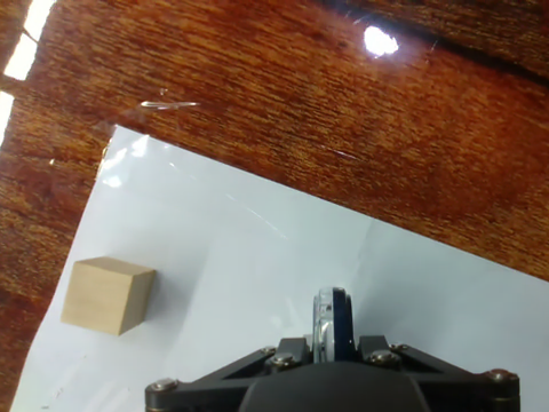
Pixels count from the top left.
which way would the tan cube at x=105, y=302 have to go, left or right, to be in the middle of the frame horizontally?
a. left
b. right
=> b
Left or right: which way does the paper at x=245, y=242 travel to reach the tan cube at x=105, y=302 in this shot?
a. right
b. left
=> b
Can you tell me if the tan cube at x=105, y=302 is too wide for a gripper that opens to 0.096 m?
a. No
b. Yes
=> a
